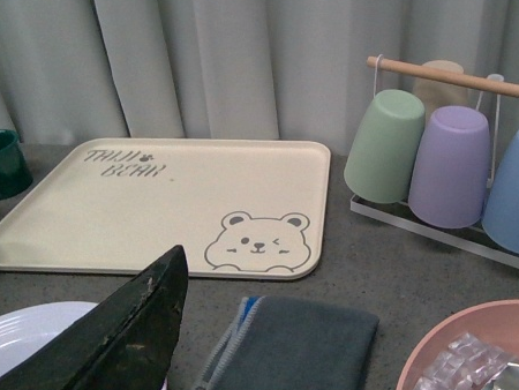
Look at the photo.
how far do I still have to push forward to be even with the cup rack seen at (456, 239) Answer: 31.6 centimeters.
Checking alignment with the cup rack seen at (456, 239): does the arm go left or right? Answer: Right.
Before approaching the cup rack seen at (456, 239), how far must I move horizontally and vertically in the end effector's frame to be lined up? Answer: 13.1 centimeters right, 26.5 centimeters down.
